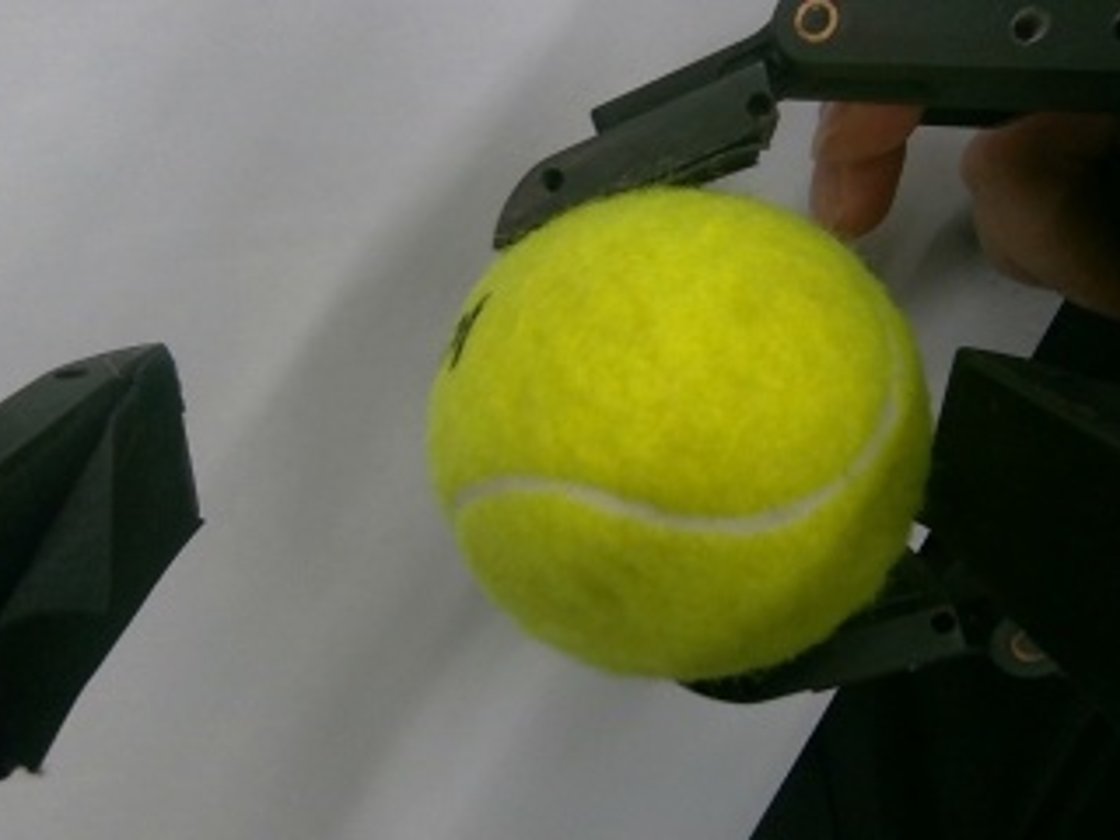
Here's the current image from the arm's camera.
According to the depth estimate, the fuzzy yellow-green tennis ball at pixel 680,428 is 8 cm from the camera.
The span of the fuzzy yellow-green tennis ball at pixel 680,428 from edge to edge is 6 cm.
